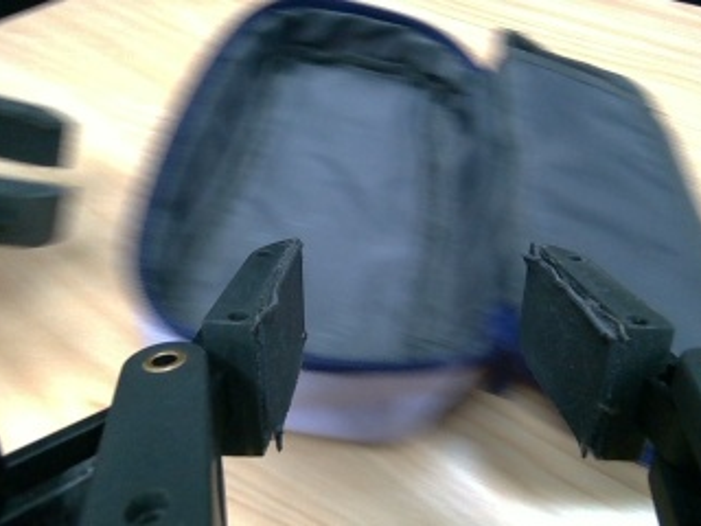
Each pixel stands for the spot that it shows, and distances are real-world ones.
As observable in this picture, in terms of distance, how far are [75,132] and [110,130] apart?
0.019 meters

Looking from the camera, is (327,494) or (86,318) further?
(86,318)

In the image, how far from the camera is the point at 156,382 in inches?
2.53

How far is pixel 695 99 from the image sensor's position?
0.270 m

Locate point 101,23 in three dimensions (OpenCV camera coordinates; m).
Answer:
(-0.177, -0.171, 0.346)

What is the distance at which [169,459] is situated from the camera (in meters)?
0.051

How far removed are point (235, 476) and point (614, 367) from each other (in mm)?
123

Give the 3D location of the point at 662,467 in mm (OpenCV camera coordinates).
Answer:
(45, 29, 66)

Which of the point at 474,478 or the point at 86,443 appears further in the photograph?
the point at 474,478

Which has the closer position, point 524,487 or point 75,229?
point 524,487

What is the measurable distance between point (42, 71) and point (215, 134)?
0.618ft

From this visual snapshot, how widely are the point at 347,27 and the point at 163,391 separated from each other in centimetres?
23.5

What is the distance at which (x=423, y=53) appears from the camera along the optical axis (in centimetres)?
24.5

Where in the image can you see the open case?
(404, 185)

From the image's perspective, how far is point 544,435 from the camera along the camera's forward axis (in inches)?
6.09

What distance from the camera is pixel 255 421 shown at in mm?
72

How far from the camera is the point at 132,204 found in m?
0.230

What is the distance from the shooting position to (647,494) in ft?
0.464
